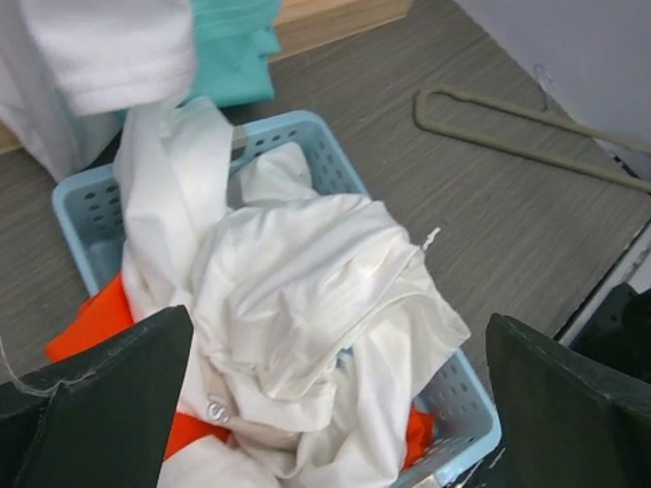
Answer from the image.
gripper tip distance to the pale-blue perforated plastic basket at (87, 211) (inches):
12
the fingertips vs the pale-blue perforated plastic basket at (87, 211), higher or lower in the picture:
lower
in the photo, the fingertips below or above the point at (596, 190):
below
